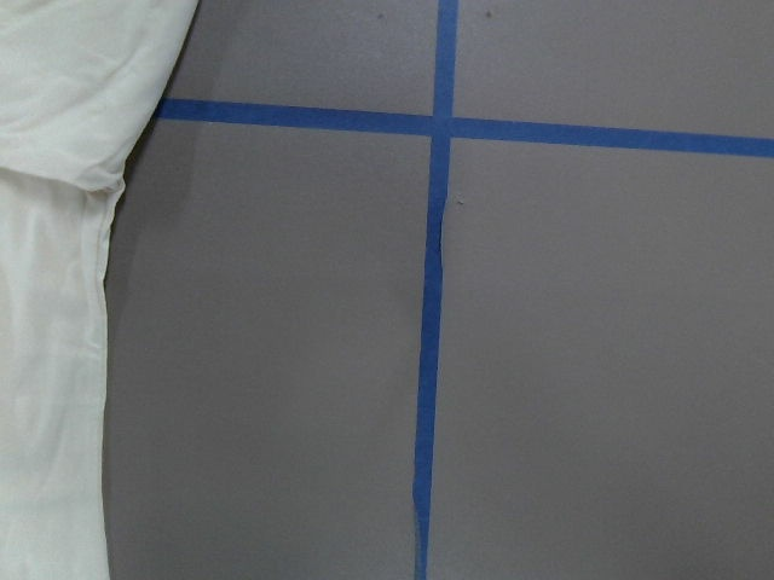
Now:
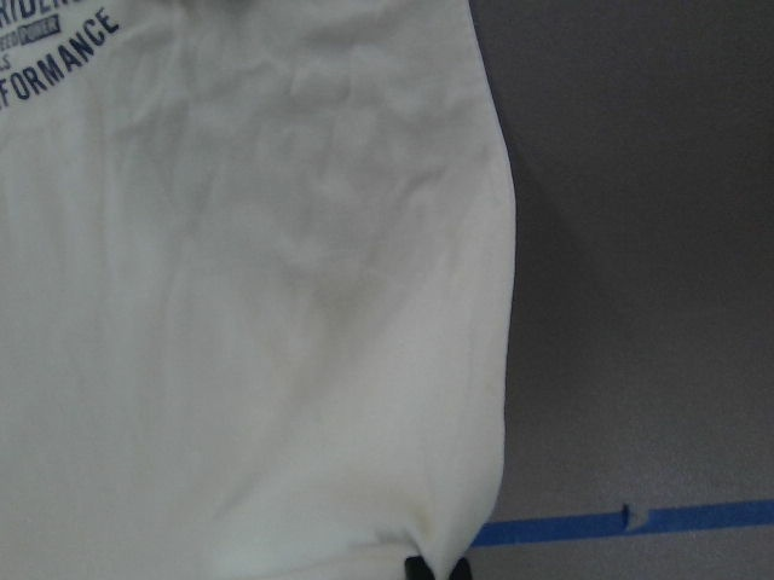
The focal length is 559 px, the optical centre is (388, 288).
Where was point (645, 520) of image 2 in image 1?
out of view
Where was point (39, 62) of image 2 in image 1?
out of view
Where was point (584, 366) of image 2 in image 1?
out of view
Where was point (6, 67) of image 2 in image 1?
out of view
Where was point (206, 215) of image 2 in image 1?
out of view
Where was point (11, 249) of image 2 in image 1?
out of view
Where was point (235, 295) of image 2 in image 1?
out of view
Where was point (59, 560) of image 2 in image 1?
out of view
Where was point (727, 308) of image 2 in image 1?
out of view
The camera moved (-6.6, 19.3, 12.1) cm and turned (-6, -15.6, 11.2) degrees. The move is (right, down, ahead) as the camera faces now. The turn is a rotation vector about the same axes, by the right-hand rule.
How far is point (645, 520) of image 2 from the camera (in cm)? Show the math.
Match in image 1: out of view, so can't triangulate
Estimated depth ≈ 21.5 cm
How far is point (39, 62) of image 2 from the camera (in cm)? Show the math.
Match in image 1: out of view, so can't triangulate
Estimated depth ≈ 21.8 cm
